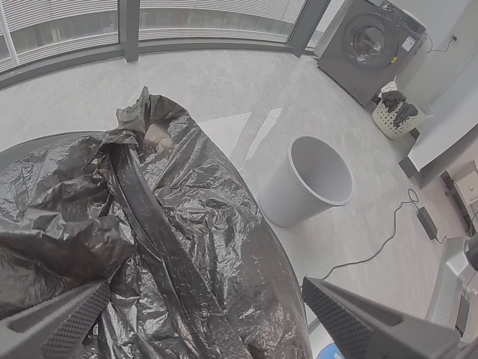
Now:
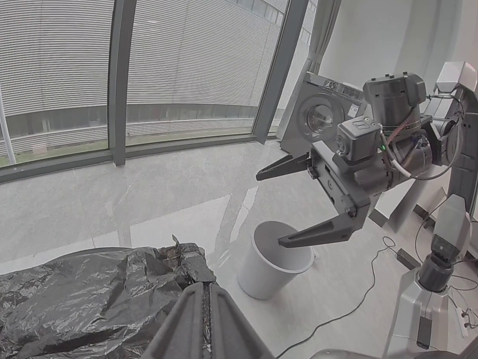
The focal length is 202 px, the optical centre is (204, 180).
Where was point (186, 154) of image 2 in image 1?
[210, 54]
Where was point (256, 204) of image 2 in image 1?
[286, 119]
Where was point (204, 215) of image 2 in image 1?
[226, 122]
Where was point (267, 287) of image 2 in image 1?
[294, 214]
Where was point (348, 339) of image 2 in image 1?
[359, 287]
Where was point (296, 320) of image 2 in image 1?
[314, 255]
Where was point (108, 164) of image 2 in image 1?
[118, 60]
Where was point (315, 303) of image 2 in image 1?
[336, 241]
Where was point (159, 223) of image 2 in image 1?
hidden
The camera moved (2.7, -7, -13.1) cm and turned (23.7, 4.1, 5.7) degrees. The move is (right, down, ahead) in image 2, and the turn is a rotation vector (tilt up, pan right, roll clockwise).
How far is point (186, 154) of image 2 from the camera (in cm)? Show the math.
In image 1: (210, 54)
Lens distortion: too large to triangulate
Depth by eye ≈ 155.7 cm
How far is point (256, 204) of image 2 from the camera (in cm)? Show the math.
In image 1: (286, 119)
Lens distortion: too large to triangulate
Depth by eye ≈ 120.3 cm
